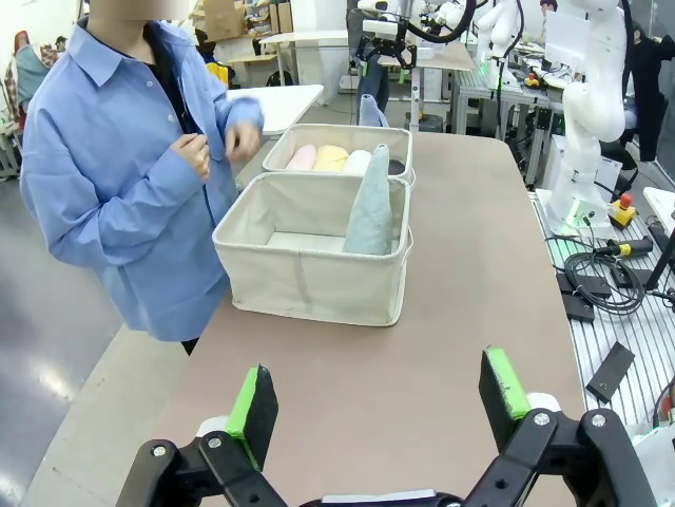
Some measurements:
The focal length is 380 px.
is the point at x=504, y=243 more distant from the lens than the point at x=47, y=363
No

how far is the point at x=504, y=243 from the point at x=505, y=330 in real life
Report lengths in mm. Leave out the unit.
223

Is distance camera to the point at x=531, y=241 smaller than 300 mm?
No

How far off is the point at x=432, y=225 from whoever took this picture, in mm? Leave out the unit.
771

How far into the scene is the point at x=505, y=330, counting from the camera, in mm? Leave out the unit.
561

The point at x=182, y=111 or the point at x=63, y=104: which one is farther away from the camera?
point at x=182, y=111

In the actual world, the point at x=63, y=104 is how far from the point at x=182, y=111, in mm? Leave out the unit.
240

how far away is the point at x=47, y=363 from the point at x=432, y=225
Report lengths in mm. Leave out the unit.
2028

